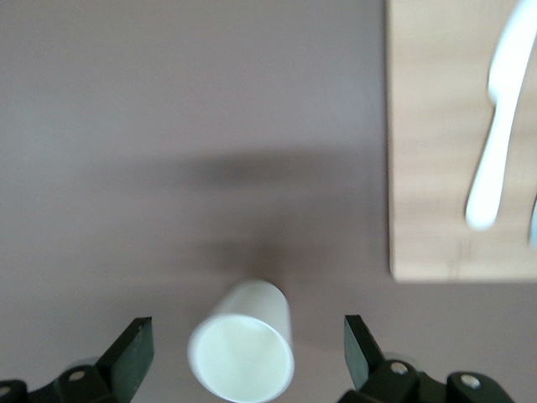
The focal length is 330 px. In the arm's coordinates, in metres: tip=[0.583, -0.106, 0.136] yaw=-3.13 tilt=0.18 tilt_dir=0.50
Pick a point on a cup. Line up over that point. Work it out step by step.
Cup: pixel (241, 358)
Where the gripper would land: (281, 237)
Gap right in the picture ≈ -0.027 m
Gap up in the picture ≈ -0.089 m
Picture right, in the arm's axes = (cos(yaw), sin(yaw)) = (cos(-3.13), sin(-3.13)) = (-1.000, -0.012)
Picture up, in the arm's axes = (-sin(yaw), cos(yaw)) = (0.012, -1.000)
Move = gap right × picture right + gap up × picture up = -0.027 × (-1.000, -0.012) + (-0.089) × (0.012, -1.000) = (0.026, 0.089) m
Goal = tip + move = (0.583, -0.106) + (0.026, 0.089) = (0.609, -0.017) m
Length of the move = √(0.026² + 0.089²) = 0.093 m
Already lined up (within 0.02 m)? 0.093 ≥ 0.02, so no
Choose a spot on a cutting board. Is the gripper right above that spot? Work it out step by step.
Cutting board: pixel (442, 41)
Where the gripper would land: (281, 237)
Gap right in the picture ≈ 0.123 m
Gap up in the picture ≈ 0.159 m
Picture right, in the arm's axes = (cos(yaw), sin(yaw)) = (cos(-3.13), sin(-3.13)) = (-1.000, -0.012)
Picture up, in the arm's axes = (-sin(yaw), cos(yaw)) = (0.012, -1.000)
Move = gap right × picture right + gap up × picture up = 0.123 × (-1.000, -0.012) + 0.159 × (0.012, -1.000) = (-0.121, -0.160) m
Goal = tip + move = (0.583, -0.106) + (-0.121, -0.160) = (0.462, -0.266) m
Length of the move = √((-0.121)² + (-0.160)²) = 0.201 m
Lined up (within 0.02 m)? 0.201 ≥ 0.02, so no
